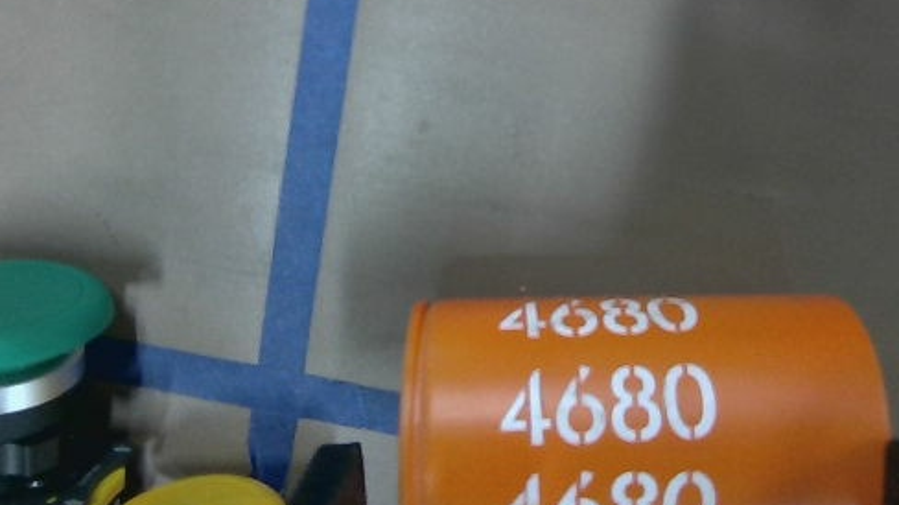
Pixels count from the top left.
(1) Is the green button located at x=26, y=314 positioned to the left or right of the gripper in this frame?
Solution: It's left for the green button located at x=26, y=314.
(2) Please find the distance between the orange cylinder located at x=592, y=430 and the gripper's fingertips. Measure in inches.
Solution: Around 1.1 in to the orange cylinder located at x=592, y=430.
